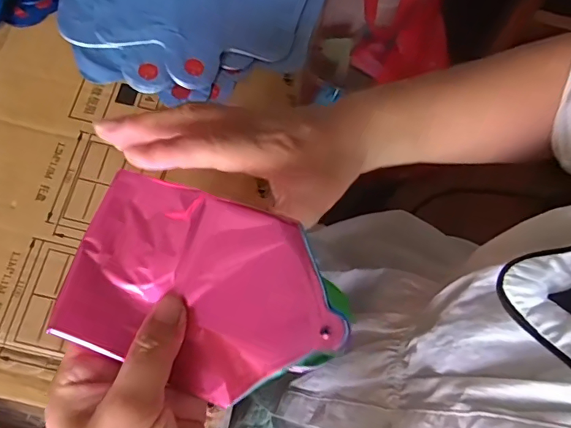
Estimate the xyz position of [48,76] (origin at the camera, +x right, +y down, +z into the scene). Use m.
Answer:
(-0.192, -0.111, 0.359)

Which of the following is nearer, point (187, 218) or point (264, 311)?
point (264, 311)

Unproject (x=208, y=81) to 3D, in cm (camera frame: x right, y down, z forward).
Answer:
(-6.3, -10.8, 37.6)

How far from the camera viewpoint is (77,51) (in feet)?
1.202

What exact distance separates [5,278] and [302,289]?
0.746 feet

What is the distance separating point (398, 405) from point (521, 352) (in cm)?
10.2

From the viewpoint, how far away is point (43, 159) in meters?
0.335

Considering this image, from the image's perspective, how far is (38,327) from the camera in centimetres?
29.8

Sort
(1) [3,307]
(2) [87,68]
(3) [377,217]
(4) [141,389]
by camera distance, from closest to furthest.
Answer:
1. (4) [141,389]
2. (1) [3,307]
3. (2) [87,68]
4. (3) [377,217]

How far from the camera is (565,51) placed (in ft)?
1.080

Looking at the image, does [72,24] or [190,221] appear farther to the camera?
[72,24]

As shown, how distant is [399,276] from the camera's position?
41.8cm

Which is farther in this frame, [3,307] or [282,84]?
[282,84]

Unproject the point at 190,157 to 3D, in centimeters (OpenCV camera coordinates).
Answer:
(-4.7, -2.8, 22.9)

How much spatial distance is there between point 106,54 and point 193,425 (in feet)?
0.966

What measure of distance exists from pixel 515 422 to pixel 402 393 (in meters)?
0.102

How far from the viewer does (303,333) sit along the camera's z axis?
0.609 feet

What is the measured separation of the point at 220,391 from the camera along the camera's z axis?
0.669 feet

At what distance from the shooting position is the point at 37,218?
1.051 ft

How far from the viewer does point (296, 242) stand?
8.18 inches

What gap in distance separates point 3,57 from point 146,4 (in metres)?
0.124

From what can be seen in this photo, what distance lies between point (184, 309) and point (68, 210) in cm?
16.0

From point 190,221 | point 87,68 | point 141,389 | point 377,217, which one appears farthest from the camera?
point 377,217
